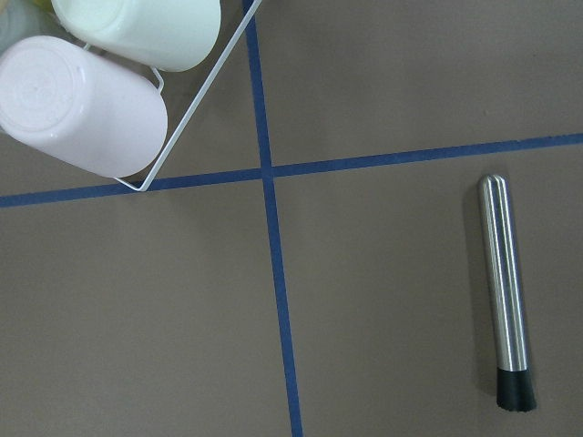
depth to the steel muddler at (506, 291): 38.3 centimetres
pixel (461, 31) / the steel muddler at (506, 291) distance: 24.3 centimetres
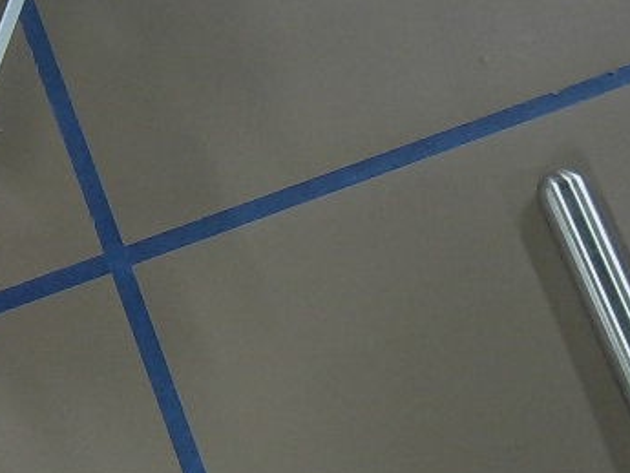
depth to pixel (227, 22): 43.2 centimetres
pixel (172, 468) / pixel (468, 132) distance: 21.9 centimetres
